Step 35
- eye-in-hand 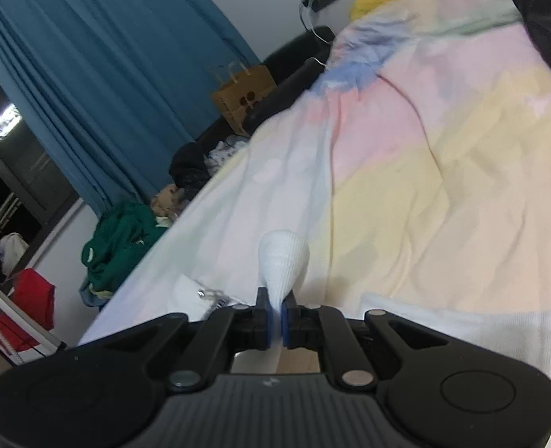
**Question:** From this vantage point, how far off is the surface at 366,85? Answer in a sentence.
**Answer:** The camera sees the surface at 366,85 at a depth of 48.6 cm.

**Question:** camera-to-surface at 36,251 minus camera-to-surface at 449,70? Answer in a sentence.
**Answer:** Relative to the camera, the surface at 36,251 is deeper than the surface at 449,70 by 80.2 cm.

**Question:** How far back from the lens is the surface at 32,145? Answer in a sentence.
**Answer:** The distance between the lens and the surface at 32,145 is 116.9 cm.

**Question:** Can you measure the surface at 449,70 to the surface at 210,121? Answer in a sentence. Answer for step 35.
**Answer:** The segment joining the surface at 449,70 and the surface at 210,121 has a length of 144.5 cm.

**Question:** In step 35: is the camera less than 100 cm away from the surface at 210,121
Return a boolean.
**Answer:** false

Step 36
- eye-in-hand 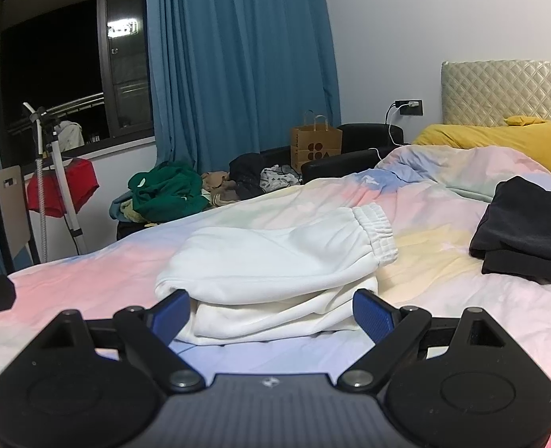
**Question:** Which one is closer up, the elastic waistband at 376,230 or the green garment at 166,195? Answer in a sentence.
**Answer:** When the elastic waistband at 376,230 and the green garment at 166,195 are compared by distance to the camera, the closer is the elastic waistband.

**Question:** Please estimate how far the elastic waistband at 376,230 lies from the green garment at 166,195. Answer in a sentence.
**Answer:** Between the elastic waistband at 376,230 and the green garment at 166,195, the distance is 115.6 cm.

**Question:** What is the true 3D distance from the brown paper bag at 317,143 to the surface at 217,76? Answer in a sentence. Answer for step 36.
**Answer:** The surface at 217,76 lies at a distance from the brown paper bag at 317,143 of about 74.6 cm.

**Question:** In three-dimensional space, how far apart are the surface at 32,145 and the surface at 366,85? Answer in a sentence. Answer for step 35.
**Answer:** The direct distance between the surface at 32,145 and the surface at 366,85 works out to 166.0 cm.

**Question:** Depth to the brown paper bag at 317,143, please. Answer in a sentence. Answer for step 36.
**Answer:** The brown paper bag at 317,143 sits 177.9 cm from the camera.

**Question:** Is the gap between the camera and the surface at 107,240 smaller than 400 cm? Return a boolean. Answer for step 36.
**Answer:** true

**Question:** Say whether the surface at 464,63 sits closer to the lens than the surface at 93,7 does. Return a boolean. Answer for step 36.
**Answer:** true

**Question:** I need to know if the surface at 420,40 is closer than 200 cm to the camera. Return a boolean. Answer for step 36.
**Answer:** true

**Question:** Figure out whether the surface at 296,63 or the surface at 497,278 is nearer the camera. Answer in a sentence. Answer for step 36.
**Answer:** Measured from the camera, the closer of the surface at 497,278 and the surface at 296,63 is the surface at 497,278.

